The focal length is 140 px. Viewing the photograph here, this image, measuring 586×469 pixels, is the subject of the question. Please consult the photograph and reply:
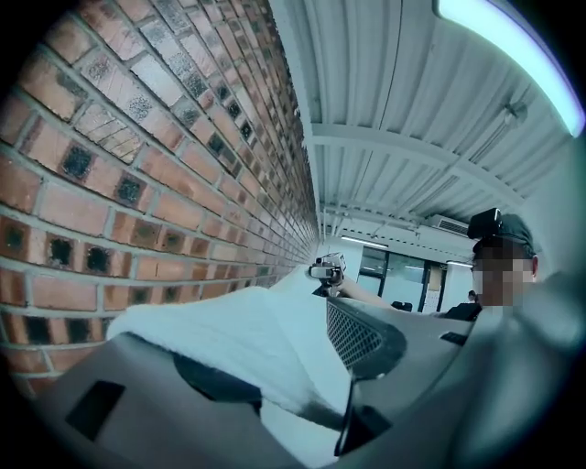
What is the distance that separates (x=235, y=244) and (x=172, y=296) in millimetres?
241

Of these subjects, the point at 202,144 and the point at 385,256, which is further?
the point at 385,256

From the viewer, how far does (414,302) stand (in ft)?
11.661

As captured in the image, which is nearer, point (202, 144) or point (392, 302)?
point (202, 144)

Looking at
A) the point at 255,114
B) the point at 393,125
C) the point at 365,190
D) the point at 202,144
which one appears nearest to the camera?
the point at 202,144

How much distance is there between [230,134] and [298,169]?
2.171ft

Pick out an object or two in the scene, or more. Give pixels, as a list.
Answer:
- cloth [229,339]

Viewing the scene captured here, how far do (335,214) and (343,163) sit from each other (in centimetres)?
107.8

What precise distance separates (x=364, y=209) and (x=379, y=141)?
1.721m

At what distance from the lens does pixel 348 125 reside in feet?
3.450

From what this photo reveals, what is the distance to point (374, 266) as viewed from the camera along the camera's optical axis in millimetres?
4034

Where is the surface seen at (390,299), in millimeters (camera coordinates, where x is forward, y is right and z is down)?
(3808, 3270, 2246)

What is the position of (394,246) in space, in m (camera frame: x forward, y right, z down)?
(3.822, 3.223, 0.435)

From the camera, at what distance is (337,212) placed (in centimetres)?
242.1

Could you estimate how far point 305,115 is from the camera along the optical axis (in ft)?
2.554

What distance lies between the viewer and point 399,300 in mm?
3710

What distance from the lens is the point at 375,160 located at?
4.460 ft

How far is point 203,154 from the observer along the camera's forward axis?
250mm
